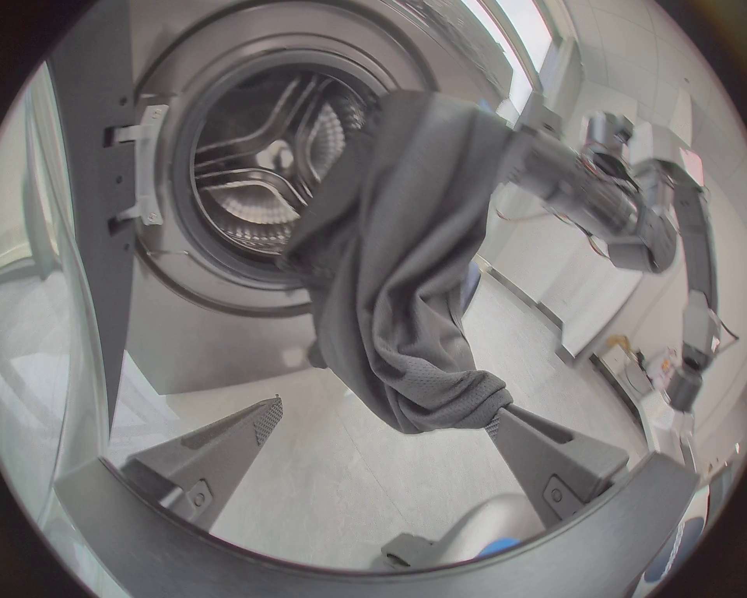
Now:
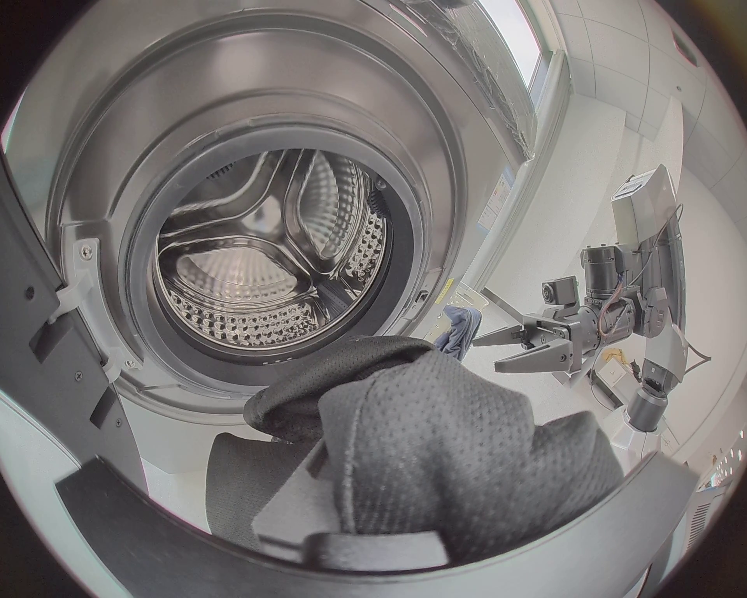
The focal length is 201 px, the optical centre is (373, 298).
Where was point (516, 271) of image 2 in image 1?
[522, 254]
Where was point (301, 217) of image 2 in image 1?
[311, 162]
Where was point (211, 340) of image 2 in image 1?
[221, 232]
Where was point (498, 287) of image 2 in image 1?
[504, 269]
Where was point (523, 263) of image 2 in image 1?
[530, 246]
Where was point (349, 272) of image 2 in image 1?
hidden
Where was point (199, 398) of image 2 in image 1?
[201, 271]
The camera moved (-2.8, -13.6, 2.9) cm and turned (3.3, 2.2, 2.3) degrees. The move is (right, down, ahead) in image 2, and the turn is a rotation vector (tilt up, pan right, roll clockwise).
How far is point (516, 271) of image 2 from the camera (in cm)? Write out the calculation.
In image 1: (522, 254)
Lens distortion: too large to triangulate
Estimated depth ~ 190.3 cm
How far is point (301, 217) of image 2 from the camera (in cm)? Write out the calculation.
In image 1: (311, 162)
Lens distortion: too large to triangulate
Estimated depth ~ 41.0 cm
